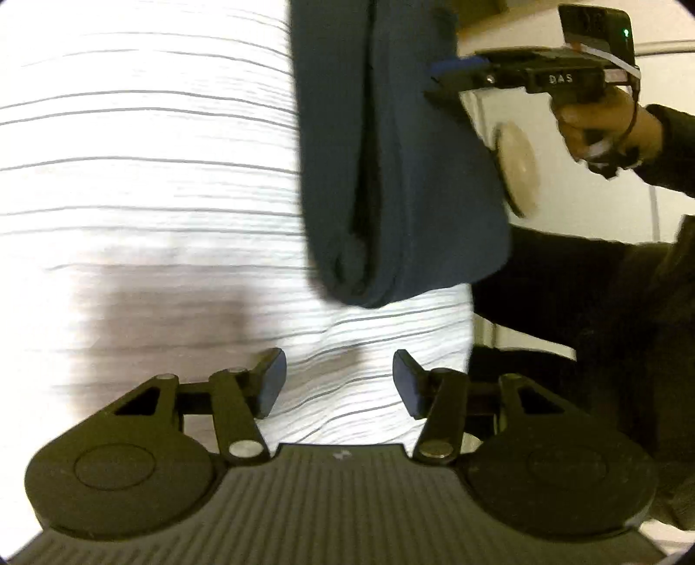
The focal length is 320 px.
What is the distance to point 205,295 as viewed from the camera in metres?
0.158

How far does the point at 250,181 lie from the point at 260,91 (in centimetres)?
5.9

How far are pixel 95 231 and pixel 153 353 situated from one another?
69 mm

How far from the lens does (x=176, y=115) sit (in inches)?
5.40

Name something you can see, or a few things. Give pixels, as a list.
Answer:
- navy trousers [404,174]

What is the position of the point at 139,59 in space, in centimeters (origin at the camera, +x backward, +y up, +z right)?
(-11.7, 12.8, -11.8)

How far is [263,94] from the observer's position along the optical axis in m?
0.164

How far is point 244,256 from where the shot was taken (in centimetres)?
17.0

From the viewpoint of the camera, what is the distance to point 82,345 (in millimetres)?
118

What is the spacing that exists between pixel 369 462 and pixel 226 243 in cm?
13.7

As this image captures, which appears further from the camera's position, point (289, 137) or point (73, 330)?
point (289, 137)

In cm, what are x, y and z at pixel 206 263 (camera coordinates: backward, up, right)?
(-15.7, 1.3, -7.5)

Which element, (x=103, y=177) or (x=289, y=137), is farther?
(x=289, y=137)

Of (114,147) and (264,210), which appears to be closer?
(114,147)

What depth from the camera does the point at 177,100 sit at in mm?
135

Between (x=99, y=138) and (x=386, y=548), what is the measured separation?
194 millimetres

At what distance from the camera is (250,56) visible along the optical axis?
155 mm

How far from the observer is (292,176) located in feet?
0.599
